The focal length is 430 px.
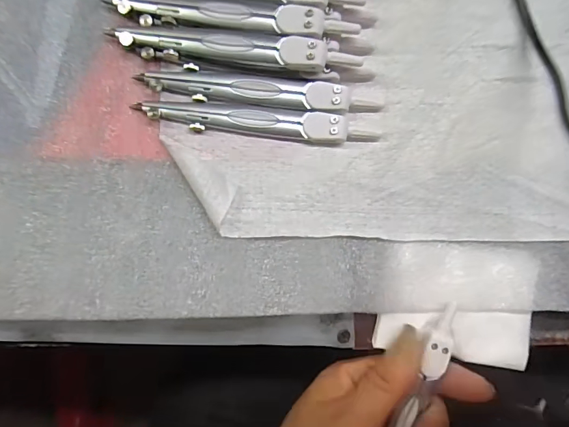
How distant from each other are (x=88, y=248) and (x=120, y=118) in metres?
0.071

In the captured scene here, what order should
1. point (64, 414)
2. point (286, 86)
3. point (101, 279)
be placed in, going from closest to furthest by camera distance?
point (101, 279), point (286, 86), point (64, 414)

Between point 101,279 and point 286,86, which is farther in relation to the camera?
point 286,86

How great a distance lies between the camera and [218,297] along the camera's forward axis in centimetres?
20.6

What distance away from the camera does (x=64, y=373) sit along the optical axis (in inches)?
29.36

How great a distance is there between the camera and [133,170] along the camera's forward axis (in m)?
0.223

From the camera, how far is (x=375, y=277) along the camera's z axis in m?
0.228

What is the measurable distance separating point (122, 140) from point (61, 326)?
4.04 inches

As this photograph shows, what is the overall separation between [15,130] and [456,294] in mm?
251

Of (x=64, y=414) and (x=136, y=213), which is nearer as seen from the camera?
(x=136, y=213)

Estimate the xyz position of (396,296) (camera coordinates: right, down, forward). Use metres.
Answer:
(0.060, 0.045, 0.231)

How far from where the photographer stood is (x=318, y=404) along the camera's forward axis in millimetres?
223

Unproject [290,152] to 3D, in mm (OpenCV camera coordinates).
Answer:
(3, -33, 234)

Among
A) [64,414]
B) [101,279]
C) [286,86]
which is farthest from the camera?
[64,414]

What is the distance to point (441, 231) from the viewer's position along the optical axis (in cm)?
24.0

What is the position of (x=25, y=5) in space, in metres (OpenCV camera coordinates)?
(-0.135, -0.109, 0.226)

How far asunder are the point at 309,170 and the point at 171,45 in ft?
0.314

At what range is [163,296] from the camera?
0.204m

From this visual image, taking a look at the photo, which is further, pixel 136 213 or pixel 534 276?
pixel 534 276

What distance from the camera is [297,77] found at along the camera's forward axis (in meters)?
0.228

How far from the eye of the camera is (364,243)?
0.754ft

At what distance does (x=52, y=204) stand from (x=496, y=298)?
0.795 ft

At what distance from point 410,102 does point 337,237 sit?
85 millimetres
